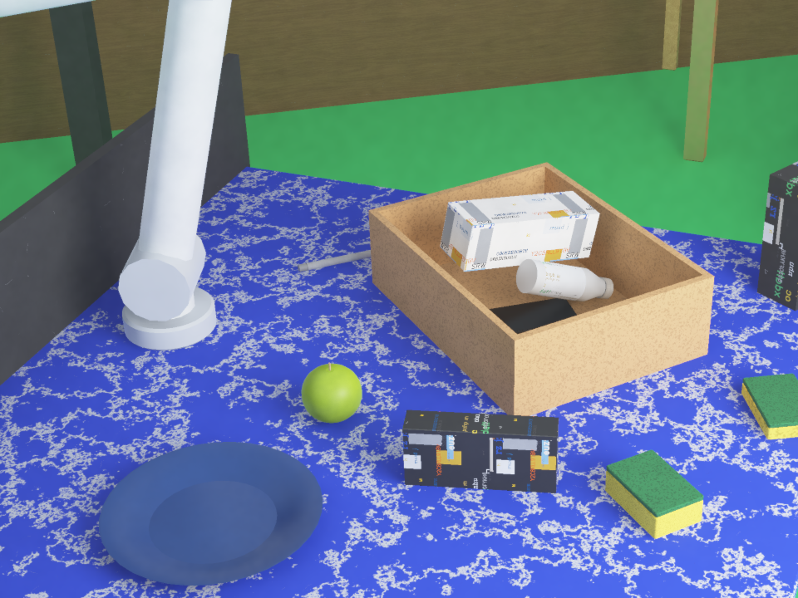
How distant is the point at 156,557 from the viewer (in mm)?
1562

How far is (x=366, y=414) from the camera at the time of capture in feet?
5.884

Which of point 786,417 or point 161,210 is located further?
point 161,210

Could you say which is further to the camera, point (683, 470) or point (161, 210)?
point (161, 210)

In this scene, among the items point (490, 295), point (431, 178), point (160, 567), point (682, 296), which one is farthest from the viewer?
point (431, 178)

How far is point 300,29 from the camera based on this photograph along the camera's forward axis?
4180 mm

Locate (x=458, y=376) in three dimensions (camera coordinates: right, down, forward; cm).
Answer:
(7.8, 10.2, 185.8)

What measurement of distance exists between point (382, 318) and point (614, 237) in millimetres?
347

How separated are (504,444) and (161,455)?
41.6 cm

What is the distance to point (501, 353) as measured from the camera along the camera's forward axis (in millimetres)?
1748

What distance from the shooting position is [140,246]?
1.903 meters

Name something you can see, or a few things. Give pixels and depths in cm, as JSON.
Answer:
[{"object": "sponge", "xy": [653, 493], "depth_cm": 157.7}]

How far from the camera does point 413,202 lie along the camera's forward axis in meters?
2.032

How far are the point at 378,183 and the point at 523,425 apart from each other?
229.0cm

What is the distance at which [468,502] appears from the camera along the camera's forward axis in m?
1.634

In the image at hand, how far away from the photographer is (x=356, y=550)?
157.1 centimetres

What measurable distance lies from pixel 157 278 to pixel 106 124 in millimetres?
1934

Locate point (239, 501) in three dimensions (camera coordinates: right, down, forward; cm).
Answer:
(-18.6, 23.6, 164.7)
